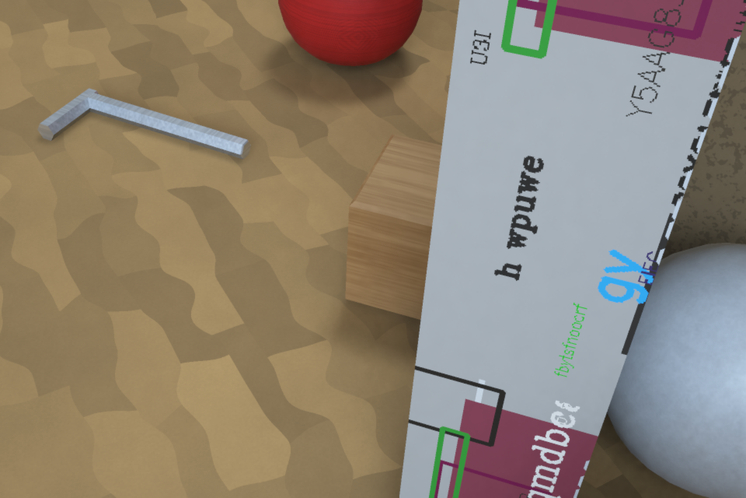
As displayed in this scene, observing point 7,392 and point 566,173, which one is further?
point 7,392

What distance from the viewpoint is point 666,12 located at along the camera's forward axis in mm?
116

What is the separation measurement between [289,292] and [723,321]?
5.56 inches

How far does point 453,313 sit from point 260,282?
142 mm

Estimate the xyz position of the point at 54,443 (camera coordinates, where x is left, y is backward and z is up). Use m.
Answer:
(0.088, -0.242, -0.054)

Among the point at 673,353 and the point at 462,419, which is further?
the point at 673,353

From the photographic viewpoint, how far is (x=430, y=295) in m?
0.162

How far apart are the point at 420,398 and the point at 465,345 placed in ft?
0.067

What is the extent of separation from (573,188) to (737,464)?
104mm

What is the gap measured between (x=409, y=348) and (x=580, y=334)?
0.123 meters

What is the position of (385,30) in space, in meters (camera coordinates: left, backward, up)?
(-0.005, -0.377, 0.094)

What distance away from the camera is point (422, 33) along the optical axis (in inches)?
17.21

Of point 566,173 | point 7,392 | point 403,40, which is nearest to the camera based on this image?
point 566,173

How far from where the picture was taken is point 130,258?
0.986ft

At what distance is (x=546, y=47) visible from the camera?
124mm

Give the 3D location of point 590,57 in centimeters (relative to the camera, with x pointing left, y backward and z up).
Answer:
(-3.1, -12.3, 2.7)

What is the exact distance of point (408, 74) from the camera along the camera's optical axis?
1.330 ft

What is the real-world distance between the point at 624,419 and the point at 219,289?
5.44 inches

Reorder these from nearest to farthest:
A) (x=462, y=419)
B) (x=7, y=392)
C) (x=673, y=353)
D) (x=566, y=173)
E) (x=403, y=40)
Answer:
(x=566, y=173), (x=462, y=419), (x=673, y=353), (x=7, y=392), (x=403, y=40)

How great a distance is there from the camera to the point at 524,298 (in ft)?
0.508

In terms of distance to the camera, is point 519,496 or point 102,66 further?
point 102,66

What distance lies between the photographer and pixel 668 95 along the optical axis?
0.404ft

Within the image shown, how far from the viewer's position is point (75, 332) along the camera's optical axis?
27.3 centimetres
